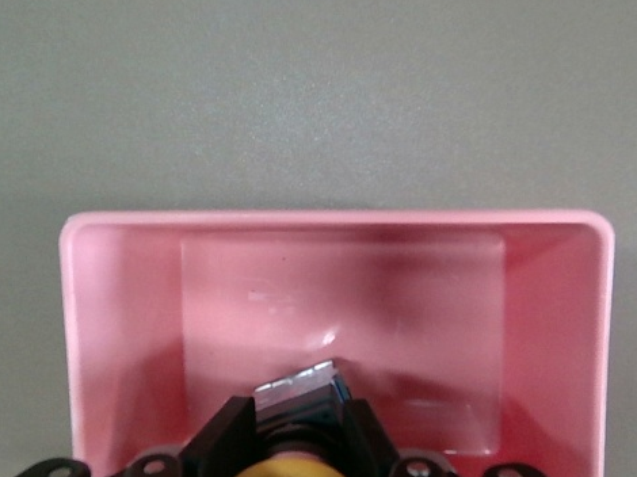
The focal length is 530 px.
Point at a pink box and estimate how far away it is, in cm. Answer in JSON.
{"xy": [458, 319], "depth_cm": 20.5}
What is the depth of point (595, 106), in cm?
19.8
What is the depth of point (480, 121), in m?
0.200
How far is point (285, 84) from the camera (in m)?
0.202
